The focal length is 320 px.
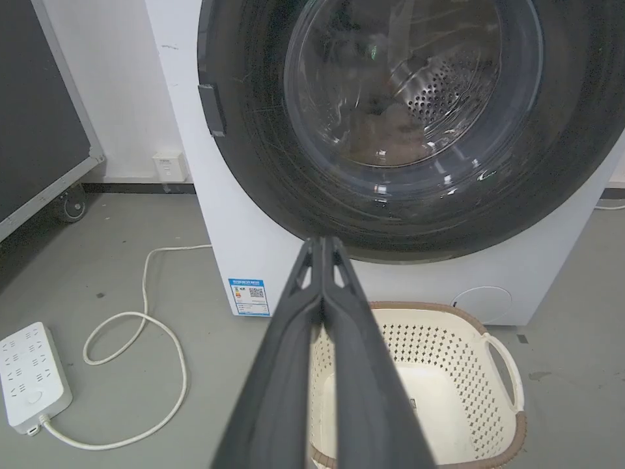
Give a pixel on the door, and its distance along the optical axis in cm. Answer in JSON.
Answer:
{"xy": [250, 169], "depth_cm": 43.9}

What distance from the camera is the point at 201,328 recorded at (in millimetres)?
712

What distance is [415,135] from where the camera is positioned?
455mm

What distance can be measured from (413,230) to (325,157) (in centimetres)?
17.0

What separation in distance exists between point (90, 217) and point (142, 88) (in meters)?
0.48

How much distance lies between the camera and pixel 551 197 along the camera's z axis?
0.39 metres

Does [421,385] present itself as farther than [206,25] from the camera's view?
Yes

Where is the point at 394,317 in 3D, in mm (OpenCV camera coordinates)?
(144, 146, 555)

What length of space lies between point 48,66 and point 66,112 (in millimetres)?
131

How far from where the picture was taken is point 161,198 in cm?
118.1

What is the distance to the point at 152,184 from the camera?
119.4 centimetres

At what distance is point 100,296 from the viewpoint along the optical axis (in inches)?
31.98

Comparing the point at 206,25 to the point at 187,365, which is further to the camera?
the point at 187,365

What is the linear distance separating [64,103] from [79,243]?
0.43m

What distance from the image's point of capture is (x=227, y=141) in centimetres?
41.7

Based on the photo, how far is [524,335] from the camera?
64.9cm

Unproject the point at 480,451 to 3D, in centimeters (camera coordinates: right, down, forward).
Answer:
(24.7, 32.1, 45.4)

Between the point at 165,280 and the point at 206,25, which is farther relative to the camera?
the point at 165,280
